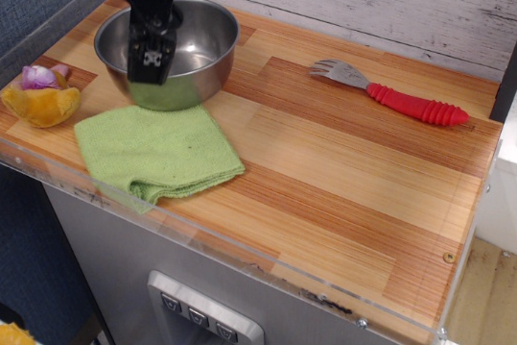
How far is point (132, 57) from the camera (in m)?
0.37
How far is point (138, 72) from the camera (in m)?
0.39
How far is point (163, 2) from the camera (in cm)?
36.0
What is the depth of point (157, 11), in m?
0.35
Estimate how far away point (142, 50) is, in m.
0.36
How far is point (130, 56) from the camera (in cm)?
36.6
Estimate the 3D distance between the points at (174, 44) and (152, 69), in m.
0.03
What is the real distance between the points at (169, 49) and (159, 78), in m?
0.03
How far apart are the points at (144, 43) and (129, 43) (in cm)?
0.9
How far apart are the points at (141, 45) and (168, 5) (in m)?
0.03
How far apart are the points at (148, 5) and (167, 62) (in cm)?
4.0
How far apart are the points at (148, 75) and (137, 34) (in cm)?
4.4
